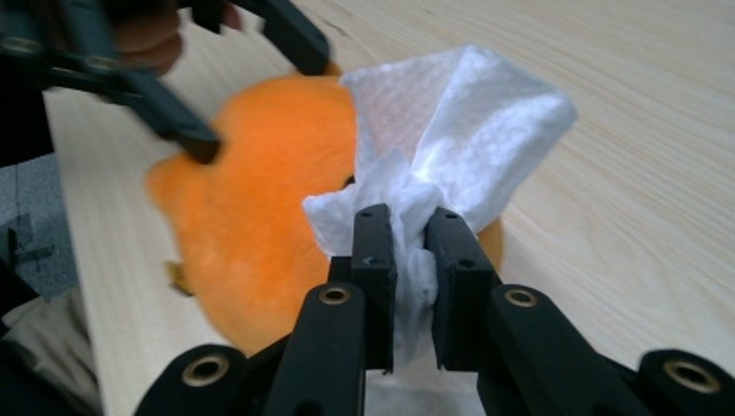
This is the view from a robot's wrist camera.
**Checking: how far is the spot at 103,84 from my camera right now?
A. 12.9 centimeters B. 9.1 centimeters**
A.

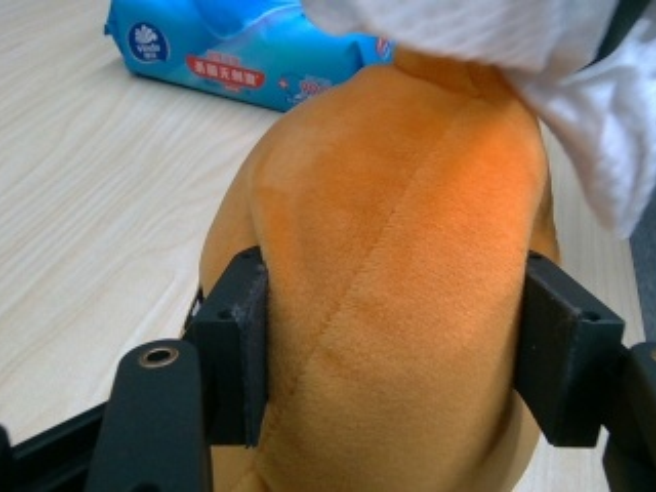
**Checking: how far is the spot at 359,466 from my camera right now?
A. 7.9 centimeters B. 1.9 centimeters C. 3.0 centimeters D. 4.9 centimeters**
A.

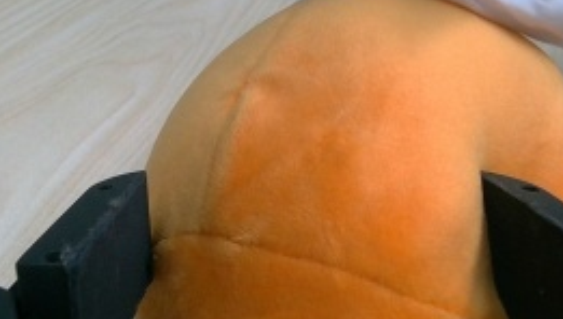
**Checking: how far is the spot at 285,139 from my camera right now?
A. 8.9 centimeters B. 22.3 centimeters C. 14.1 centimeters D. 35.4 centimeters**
A.

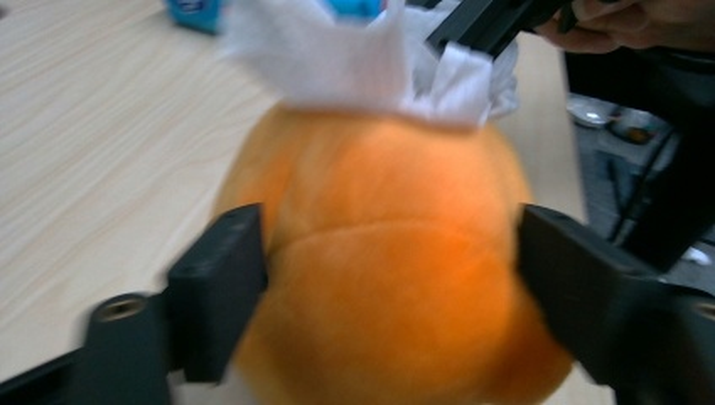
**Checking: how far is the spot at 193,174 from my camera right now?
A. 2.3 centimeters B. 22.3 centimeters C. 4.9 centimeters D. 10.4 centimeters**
B.

